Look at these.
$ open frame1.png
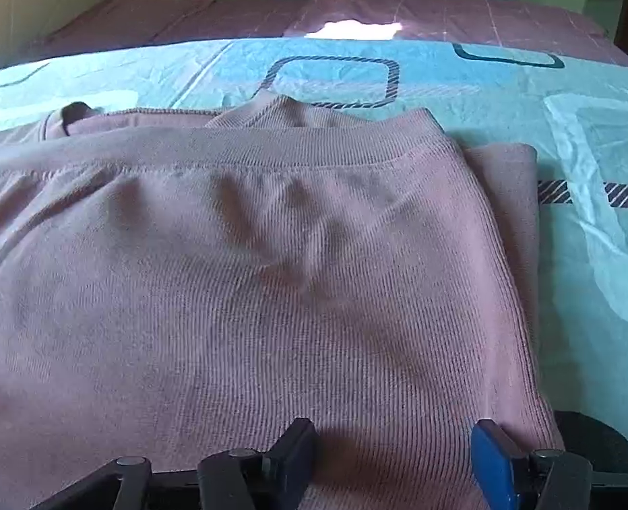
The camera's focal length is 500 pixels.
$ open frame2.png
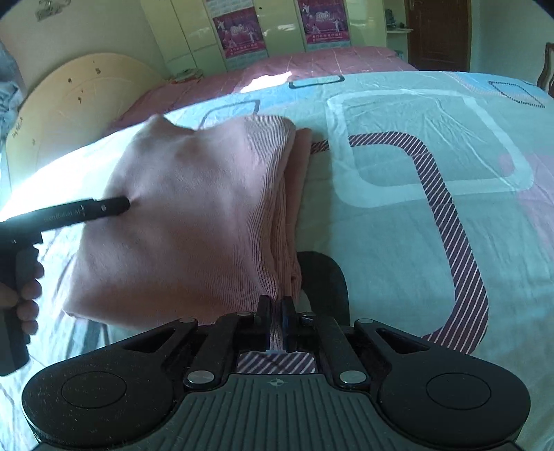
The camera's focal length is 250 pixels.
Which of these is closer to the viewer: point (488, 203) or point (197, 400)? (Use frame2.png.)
Point (197, 400)

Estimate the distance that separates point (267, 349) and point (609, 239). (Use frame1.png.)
0.179 m

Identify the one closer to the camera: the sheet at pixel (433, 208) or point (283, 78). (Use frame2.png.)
The sheet at pixel (433, 208)

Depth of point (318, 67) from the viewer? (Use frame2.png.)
1.162 m

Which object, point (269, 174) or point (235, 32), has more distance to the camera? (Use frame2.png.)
Point (235, 32)

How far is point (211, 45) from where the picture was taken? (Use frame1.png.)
0.475 m

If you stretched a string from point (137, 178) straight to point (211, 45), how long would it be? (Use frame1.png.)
0.270 m

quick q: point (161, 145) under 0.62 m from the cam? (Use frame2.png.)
Yes

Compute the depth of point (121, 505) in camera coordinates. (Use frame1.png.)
0.070 m

